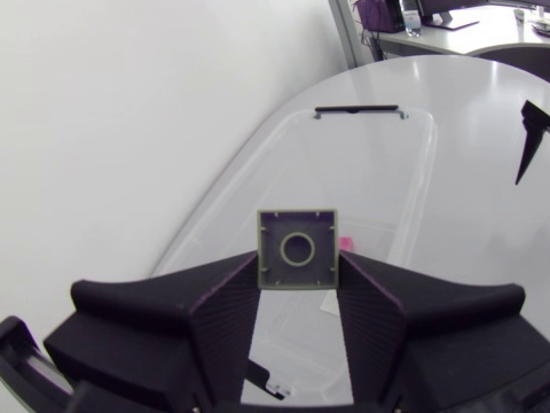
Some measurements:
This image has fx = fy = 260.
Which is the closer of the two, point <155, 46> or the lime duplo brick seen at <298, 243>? lime duplo brick seen at <298, 243>
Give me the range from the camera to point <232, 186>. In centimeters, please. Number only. 27.1
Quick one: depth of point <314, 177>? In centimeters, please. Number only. 37.1
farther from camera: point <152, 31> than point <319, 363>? Yes.
